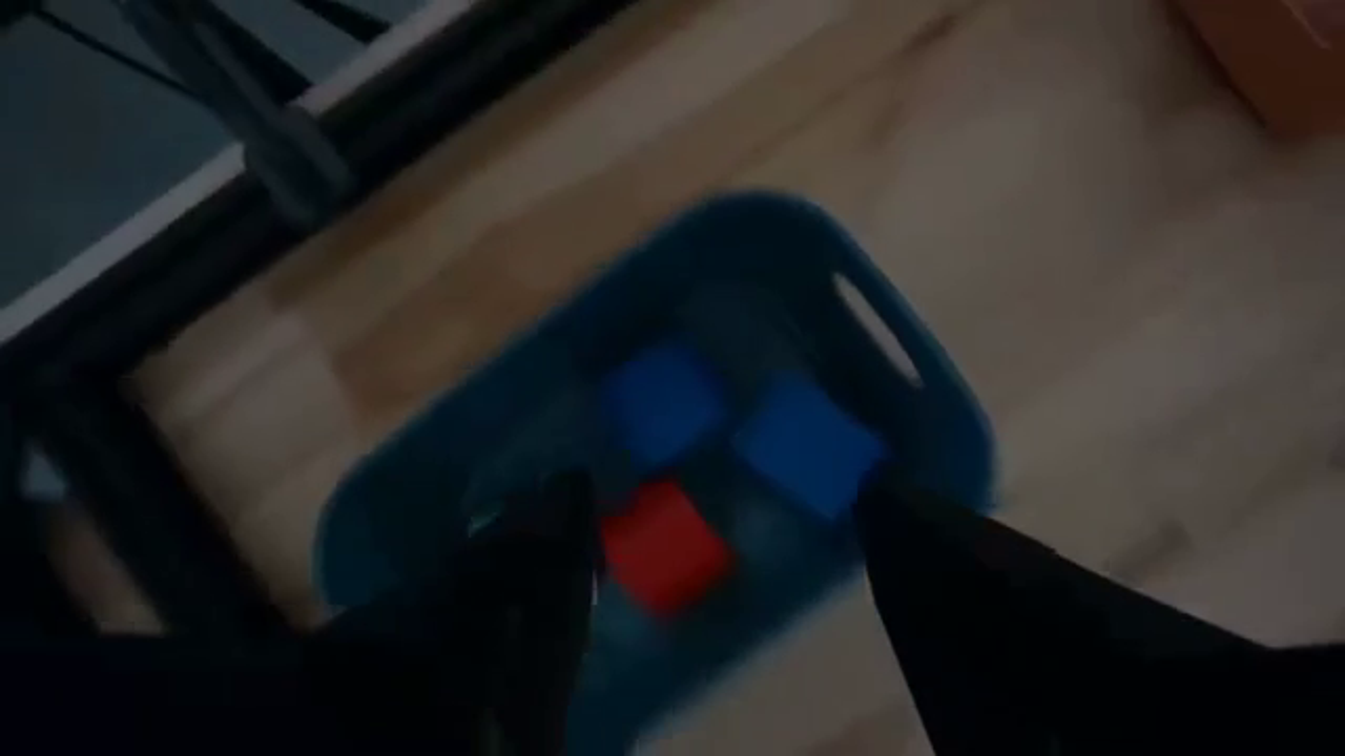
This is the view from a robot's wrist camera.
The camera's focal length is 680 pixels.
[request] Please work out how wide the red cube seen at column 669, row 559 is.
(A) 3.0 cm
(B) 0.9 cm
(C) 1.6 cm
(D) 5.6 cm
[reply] (A) 3.0 cm
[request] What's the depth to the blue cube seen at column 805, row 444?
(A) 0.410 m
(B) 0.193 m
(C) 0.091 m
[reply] (B) 0.193 m
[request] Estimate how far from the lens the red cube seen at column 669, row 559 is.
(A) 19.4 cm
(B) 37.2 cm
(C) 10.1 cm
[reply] (A) 19.4 cm
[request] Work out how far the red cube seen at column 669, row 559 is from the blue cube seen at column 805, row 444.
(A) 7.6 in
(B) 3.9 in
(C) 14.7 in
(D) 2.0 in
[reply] (D) 2.0 in
